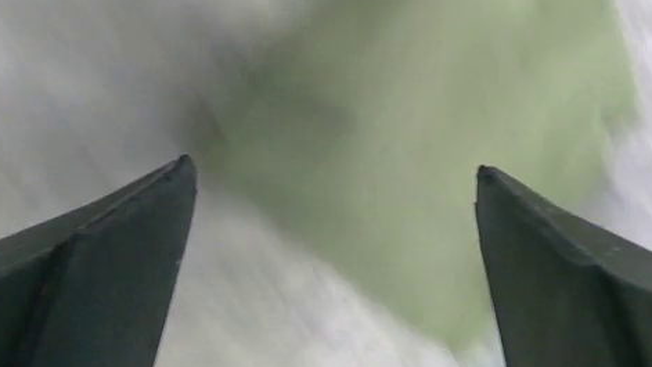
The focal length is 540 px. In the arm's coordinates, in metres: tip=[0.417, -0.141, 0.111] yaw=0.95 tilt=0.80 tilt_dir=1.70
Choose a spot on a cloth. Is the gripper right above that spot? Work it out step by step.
Cloth: at (469, 51)
Spot straight below the gripper: (198, 81)
Offset right in the image ≈ 0.160 m
Offset up in the image ≈ -0.011 m (measured parallel to the ground, though from here the point appears above the landing spot)
Image right, in the arm's axes = (cos(yaw), sin(yaw)) = (cos(0.95), sin(0.95)) = (0.582, 0.813)
Image up, in the arm's axes = (-sin(yaw), cos(yaw)) = (-0.813, 0.582)
Move = offset right × image right + offset up × image up = 0.160 × (0.582, 0.813) + (-0.011) × (-0.813, 0.582) = (0.102, 0.124) m
Target = tip + move = (0.417, -0.141) + (0.102, 0.124) = (0.519, -0.017) m
Distance to move = √(0.102² + 0.124²) = 0.161 m
Lined up (within 0.02 m)? 0.161 ≥ 0.02, so no
